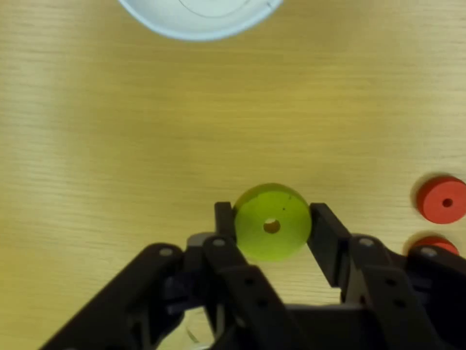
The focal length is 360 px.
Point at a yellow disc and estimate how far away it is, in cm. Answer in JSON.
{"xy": [255, 231], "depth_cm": 15.6}
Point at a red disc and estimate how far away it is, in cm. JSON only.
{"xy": [446, 201], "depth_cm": 27.2}
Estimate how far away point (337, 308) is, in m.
0.096
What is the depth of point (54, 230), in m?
0.311
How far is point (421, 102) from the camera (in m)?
0.253
